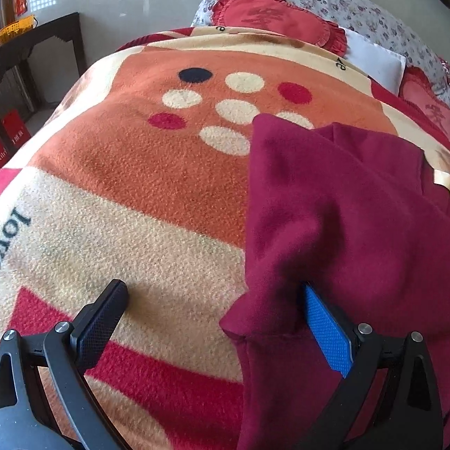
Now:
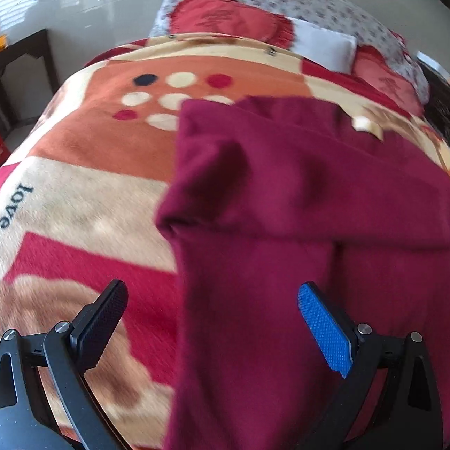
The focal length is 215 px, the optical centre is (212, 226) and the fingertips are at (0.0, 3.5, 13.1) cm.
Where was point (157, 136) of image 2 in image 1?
[215, 161]
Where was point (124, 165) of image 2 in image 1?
[165, 206]
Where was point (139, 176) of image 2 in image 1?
[189, 228]
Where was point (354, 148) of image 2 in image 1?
[436, 210]
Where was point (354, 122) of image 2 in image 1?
[435, 174]
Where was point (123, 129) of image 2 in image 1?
[164, 142]
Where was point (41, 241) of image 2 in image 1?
[42, 307]
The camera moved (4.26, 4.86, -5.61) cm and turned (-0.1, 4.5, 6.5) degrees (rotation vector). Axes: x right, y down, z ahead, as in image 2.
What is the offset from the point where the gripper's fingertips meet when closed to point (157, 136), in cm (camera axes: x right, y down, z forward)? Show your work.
Same point in image 1: (215, 161)
Lens distortion: too large to triangulate
Depth by eye ≈ 20.7 cm
Right of the camera ≈ -5.7 cm
Down from the camera ≈ -9.5 cm
Offset = (right, down, depth) - fingertips = (-5.7, -9.5, 20.7) - (0.0, 3.5, 13.1) = (-5.7, -13.0, 7.6) cm
Is that point where the fingertips would close? no
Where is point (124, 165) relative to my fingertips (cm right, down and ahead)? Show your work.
Same point in image 1: (165, 206)
Lens distortion: too large to triangulate
Depth by eye ≈ 18.6 cm
Right of the camera ≈ -8.3 cm
Down from the camera ≈ -5.7 cm
Offset = (right, down, depth) - fingertips = (-8.3, -5.7, 18.6) - (0.0, 3.5, 13.1) = (-8.3, -9.2, 5.5) cm
Is that point where the fingertips would close? no
